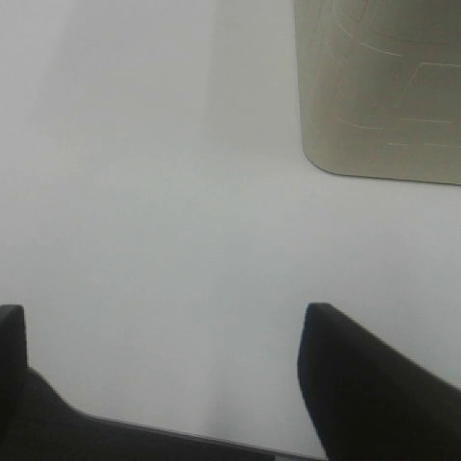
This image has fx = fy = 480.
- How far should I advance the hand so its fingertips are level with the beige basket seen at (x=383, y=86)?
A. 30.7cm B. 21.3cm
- B
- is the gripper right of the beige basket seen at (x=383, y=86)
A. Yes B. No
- B
